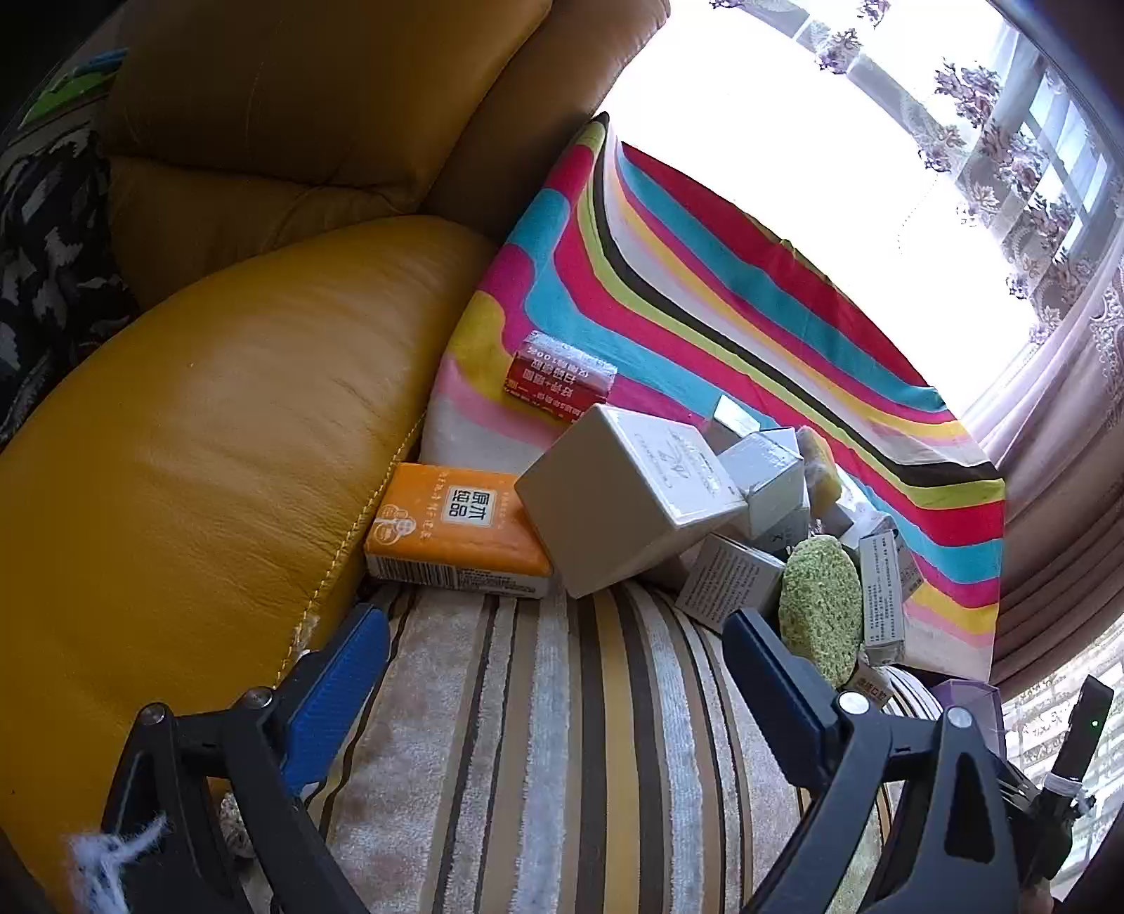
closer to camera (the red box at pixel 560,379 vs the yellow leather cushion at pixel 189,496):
The yellow leather cushion.
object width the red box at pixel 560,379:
5.6 cm.
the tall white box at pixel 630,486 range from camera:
14.0 cm.
